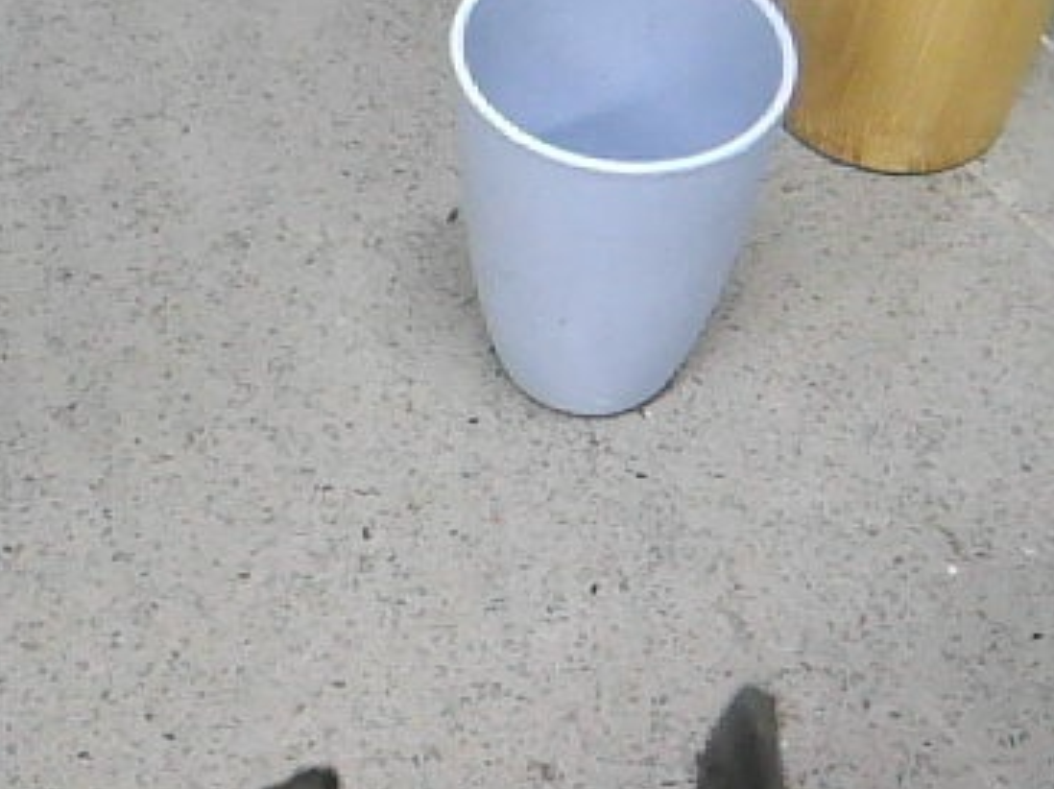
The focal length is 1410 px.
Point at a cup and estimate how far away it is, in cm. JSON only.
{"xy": [623, 67], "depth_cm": 36.3}
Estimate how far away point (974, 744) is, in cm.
35.0
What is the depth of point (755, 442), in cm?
39.5
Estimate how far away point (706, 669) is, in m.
0.357
